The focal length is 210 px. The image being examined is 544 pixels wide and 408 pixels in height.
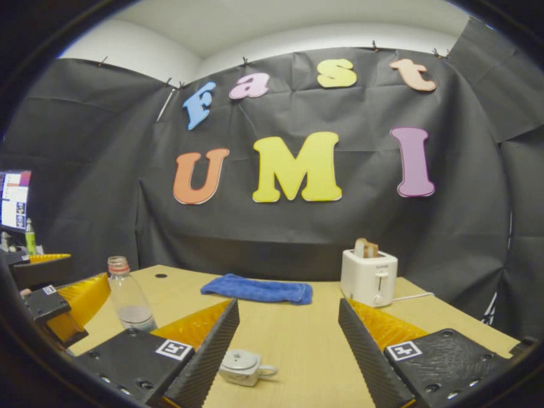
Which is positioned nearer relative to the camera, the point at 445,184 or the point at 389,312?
the point at 389,312

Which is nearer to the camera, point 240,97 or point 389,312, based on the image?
point 389,312

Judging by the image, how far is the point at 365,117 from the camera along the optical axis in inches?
27.92

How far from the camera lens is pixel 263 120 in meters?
0.887

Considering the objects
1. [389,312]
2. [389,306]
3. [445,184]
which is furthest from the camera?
[445,184]

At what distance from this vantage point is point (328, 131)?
0.765 metres

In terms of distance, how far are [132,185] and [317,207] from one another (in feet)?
3.509

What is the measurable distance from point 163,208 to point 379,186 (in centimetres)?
101.1

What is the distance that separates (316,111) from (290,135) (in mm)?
185

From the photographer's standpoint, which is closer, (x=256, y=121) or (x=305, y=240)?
(x=305, y=240)

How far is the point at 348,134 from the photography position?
729mm

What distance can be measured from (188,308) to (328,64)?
53.10 inches

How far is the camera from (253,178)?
852 mm

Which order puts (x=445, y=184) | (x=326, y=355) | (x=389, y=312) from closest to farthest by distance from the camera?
(x=326, y=355) → (x=389, y=312) → (x=445, y=184)

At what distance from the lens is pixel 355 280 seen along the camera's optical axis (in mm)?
492

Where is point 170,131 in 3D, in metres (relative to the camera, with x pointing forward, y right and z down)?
(1.122, -0.671, -0.532)

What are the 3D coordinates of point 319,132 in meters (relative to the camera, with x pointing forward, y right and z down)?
(0.775, 0.192, -0.339)

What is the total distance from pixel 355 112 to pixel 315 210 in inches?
20.36

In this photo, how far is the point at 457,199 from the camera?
520 mm

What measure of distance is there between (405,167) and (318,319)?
63.9 cm

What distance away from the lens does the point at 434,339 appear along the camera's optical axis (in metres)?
0.048

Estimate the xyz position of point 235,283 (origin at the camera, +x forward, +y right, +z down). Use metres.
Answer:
(0.665, -0.136, 0.320)

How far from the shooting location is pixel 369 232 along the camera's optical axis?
662 millimetres
